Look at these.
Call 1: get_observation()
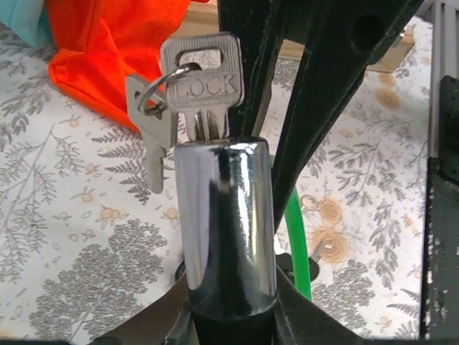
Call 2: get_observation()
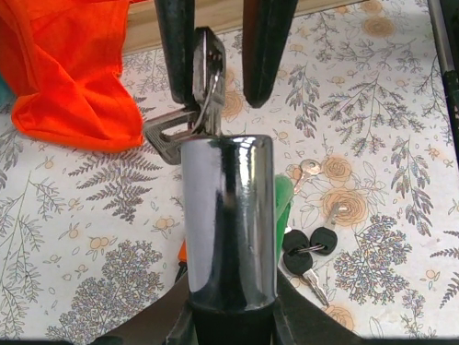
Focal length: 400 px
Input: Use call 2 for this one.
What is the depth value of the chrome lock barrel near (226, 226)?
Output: 3.4 inches
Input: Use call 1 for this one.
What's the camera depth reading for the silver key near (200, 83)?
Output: 3.5 inches
